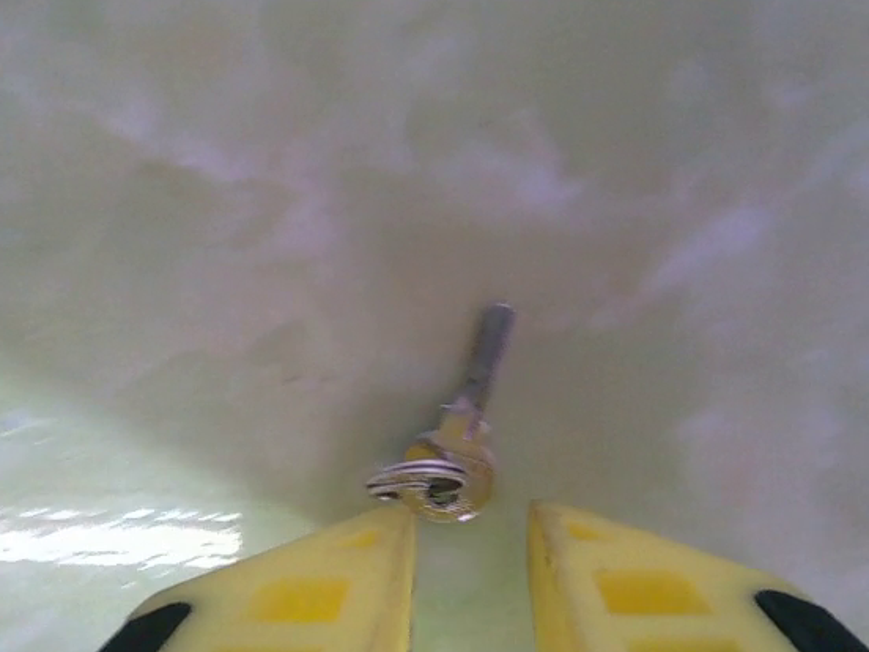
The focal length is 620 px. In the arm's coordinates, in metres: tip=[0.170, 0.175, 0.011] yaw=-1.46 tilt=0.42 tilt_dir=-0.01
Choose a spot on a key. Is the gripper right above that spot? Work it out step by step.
Key: at (462, 440)
Where the gripper would land: (471, 524)
Offset right in the picture ≈ -0.002 m
Offset up in the picture ≈ 0.013 m
Picture right, in the arm's axes = (cos(yaw), sin(yaw)) = (cos(-1.46), sin(-1.46)) = (0.111, -0.994)
Picture up, in the arm's axes = (-sin(yaw), cos(yaw)) = (0.994, 0.111)
Move = offset right × picture right + offset up × picture up = -0.002 × (0.111, -0.994) + 0.013 × (0.994, 0.111) = (0.013, 0.003) m
New position = tip + move = (0.170, 0.175) + (0.013, 0.003) = (0.183, 0.178) m
Length of the move = √(0.013² + 0.003²) = 0.013 m
Lined up (within 0.02 m)? 0.013 < 0.02, so yes
